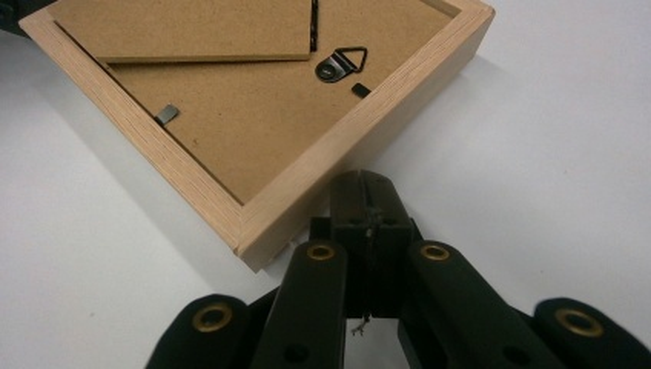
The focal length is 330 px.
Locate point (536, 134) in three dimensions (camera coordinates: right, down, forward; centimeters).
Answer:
(8.3, -2.0, 13.0)

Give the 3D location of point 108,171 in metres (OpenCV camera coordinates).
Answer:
(-0.081, -0.005, 0.124)

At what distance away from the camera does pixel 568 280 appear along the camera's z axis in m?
0.106

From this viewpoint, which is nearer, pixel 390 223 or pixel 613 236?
pixel 390 223

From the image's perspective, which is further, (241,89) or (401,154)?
(401,154)

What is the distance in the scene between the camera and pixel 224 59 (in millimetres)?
101

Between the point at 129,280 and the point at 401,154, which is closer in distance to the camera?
the point at 129,280

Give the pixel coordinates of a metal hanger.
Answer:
(341, 63)

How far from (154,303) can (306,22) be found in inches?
4.00

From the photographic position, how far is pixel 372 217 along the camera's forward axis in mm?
71

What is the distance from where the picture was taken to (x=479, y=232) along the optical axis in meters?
0.113

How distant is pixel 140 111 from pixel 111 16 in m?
0.047

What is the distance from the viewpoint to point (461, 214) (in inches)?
4.58

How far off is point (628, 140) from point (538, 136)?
3.5 cm

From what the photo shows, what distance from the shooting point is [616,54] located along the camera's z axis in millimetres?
149

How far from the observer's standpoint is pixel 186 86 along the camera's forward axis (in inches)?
3.86

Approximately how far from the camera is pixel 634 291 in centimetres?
10.4

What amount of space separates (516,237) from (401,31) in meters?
0.079
